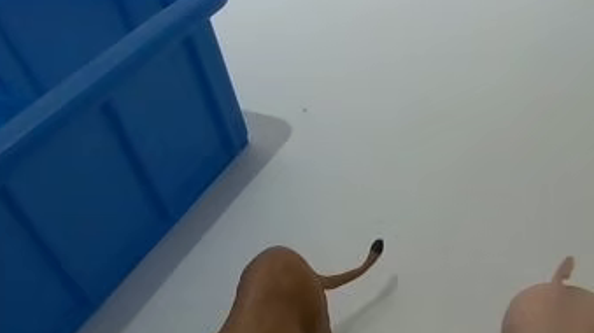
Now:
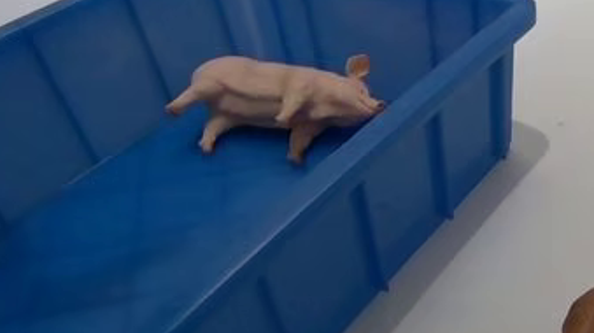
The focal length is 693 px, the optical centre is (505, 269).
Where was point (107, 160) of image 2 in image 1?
out of view
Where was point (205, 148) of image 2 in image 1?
out of view
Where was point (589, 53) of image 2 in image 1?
[338, 36]
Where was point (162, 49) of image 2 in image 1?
out of view
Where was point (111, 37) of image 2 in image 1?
out of view
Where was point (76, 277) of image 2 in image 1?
out of view
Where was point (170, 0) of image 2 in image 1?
out of view
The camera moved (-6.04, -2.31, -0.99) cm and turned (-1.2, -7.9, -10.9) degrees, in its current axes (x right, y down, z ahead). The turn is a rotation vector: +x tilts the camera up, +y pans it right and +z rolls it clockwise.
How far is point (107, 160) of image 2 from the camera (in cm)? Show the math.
Same point in image 1: out of view, so can't triangulate
Depth by eye ≈ 31.7 cm
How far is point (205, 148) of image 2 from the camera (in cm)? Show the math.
Same point in image 1: out of view, so can't triangulate
Depth by eye ≈ 32.4 cm
